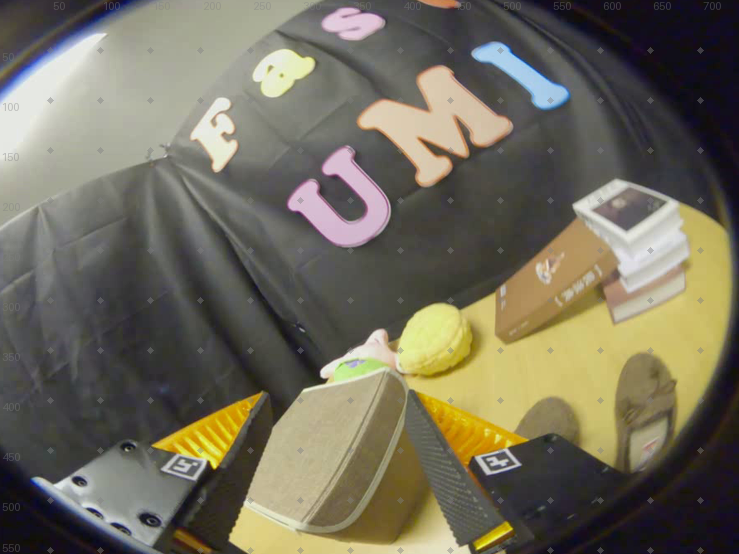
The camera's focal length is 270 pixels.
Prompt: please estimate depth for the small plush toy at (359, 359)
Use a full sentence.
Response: The camera is separated from the small plush toy at (359, 359) by 57.2 cm.

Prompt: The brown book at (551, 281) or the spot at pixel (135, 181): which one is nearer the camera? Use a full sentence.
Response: The brown book at (551, 281) and the spot at pixel (135, 181) differ in depth, and the closer of them is the brown book at (551, 281).

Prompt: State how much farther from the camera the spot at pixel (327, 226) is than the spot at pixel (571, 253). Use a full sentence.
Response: From the camera, the spot at pixel (327, 226) is more distant than the spot at pixel (571, 253) by 47.0 cm.

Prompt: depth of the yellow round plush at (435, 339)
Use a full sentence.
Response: The camera sees the yellow round plush at (435, 339) at a depth of 51.7 cm.

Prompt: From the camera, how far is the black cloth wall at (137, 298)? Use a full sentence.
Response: From where the picture was taken, the black cloth wall at (137, 298) is about 67.4 cm away.

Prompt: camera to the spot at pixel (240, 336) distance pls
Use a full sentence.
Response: In this image, the depth of the spot at pixel (240, 336) is roughly 87.4 cm.

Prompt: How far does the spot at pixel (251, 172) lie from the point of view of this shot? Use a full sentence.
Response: The spot at pixel (251, 172) lies at roughly 88.2 cm from the camera.

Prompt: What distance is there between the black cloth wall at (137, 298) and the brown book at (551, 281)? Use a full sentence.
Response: The brown book at (551, 281) lies at a distance from the black cloth wall at (137, 298) of about 116.2 cm.

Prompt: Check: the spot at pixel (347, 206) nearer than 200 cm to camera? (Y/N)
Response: Y

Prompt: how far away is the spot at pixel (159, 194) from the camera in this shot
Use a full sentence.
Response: The distance from the camera to the spot at pixel (159, 194) comes out to 89.0 cm.

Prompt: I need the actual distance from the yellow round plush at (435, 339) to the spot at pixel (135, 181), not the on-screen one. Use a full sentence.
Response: Going straight from the yellow round plush at (435, 339) to the spot at pixel (135, 181) covers 141.4 cm.

